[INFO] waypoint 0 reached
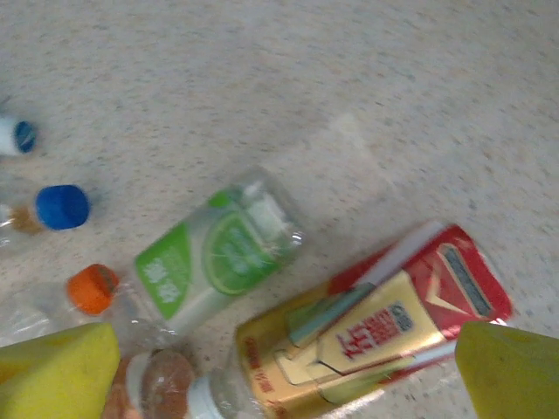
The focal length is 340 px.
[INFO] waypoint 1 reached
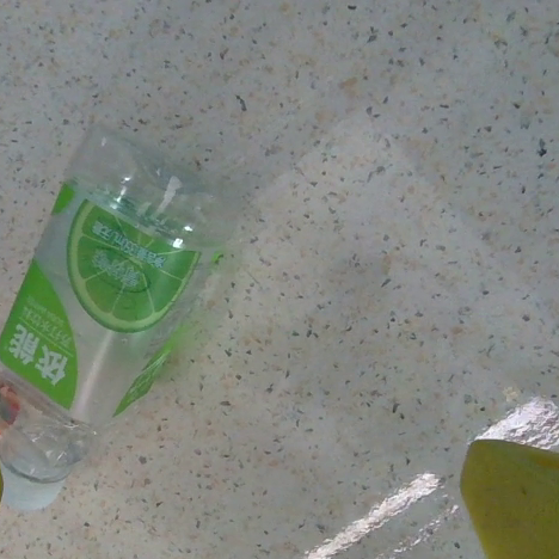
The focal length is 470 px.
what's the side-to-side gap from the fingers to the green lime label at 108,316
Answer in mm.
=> 40 millimeters left.
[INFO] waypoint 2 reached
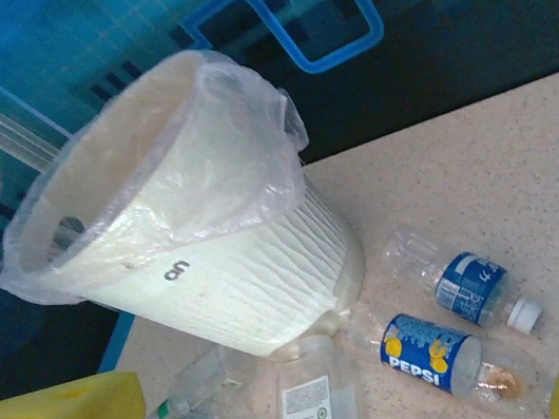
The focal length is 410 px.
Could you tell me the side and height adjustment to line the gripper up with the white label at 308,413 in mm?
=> 33 millimeters left / 272 millimeters down.
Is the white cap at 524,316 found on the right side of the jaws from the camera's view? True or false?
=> True.
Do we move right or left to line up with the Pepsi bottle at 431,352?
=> Right.
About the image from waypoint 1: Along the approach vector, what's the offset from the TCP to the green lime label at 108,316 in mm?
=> 69 millimeters.
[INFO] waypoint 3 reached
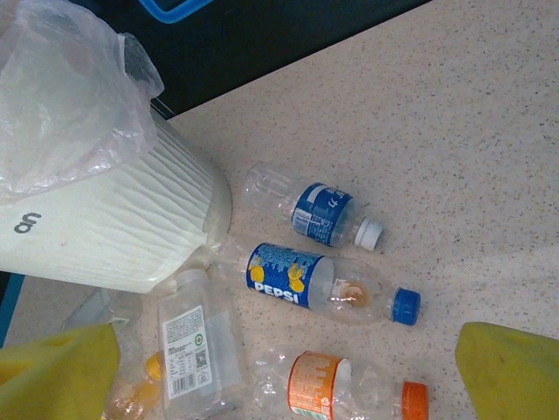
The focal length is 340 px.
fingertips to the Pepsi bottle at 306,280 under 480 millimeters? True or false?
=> True.
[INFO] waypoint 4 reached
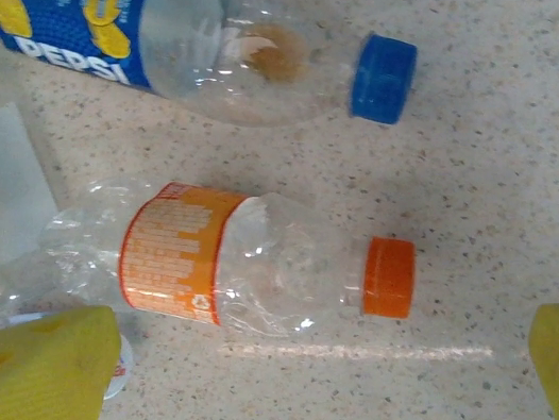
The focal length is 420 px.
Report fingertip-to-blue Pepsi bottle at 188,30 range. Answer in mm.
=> 110 millimeters.
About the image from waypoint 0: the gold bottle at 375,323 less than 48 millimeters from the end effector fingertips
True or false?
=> False.
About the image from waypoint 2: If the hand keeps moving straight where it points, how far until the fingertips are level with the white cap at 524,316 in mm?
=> 233 millimeters.
